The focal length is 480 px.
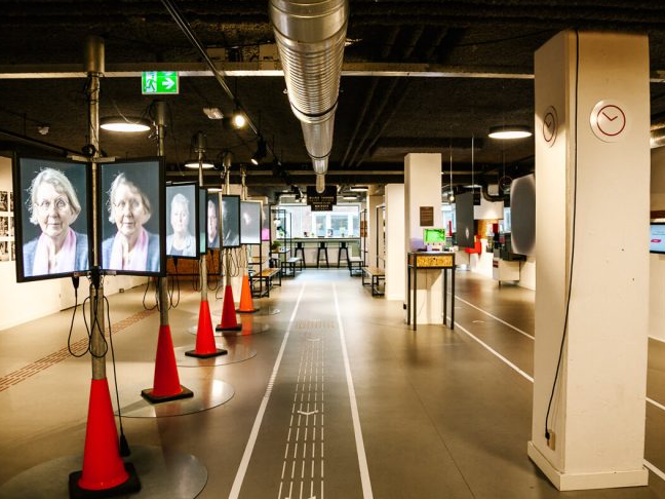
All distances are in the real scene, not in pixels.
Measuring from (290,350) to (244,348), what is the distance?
0.65 meters

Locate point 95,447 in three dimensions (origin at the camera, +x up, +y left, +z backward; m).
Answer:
(-1.21, 1.44, -3.03)

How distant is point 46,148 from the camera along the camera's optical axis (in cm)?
979

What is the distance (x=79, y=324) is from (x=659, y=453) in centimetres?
882

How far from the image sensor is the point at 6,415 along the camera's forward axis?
444cm

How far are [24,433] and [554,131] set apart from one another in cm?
461

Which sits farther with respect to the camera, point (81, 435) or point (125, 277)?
point (125, 277)

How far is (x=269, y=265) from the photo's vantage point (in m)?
15.8

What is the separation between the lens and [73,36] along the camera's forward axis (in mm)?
4503

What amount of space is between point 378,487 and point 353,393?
68.9 inches

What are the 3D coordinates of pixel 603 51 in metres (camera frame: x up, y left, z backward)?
(1.22, -1.67, -2.90)

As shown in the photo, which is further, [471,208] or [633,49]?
[471,208]

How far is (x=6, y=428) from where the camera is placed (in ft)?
13.6

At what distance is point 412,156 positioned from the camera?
8498 mm

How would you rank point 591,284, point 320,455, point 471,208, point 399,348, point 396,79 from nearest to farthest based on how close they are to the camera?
1. point 591,284
2. point 320,455
3. point 396,79
4. point 399,348
5. point 471,208

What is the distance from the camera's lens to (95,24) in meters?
3.30

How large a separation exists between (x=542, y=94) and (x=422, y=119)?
4430 millimetres

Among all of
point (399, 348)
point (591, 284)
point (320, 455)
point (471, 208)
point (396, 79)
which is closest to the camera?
point (591, 284)

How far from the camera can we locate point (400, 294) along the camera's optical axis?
11192 millimetres

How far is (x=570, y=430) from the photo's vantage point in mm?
2940

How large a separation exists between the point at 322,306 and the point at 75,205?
7.59m

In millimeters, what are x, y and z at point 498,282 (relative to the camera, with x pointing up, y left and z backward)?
(-976, -4849, -13923)

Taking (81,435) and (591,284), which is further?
(81,435)
